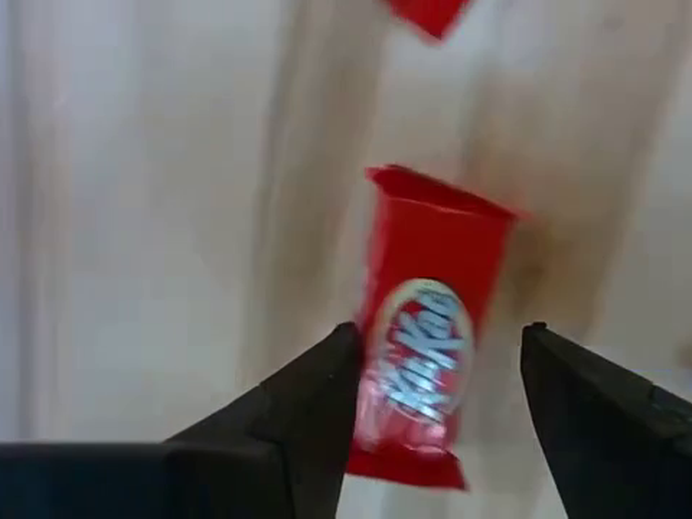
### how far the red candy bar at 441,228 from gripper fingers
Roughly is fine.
~1 inch

